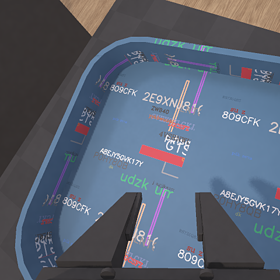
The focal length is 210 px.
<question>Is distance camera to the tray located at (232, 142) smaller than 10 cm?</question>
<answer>no</answer>
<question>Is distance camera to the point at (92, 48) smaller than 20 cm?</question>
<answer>no</answer>
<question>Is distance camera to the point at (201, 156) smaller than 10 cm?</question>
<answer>no</answer>
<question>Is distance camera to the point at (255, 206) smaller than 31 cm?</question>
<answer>yes</answer>
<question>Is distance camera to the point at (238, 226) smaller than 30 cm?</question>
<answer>yes</answer>
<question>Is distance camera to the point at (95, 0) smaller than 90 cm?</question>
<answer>no</answer>
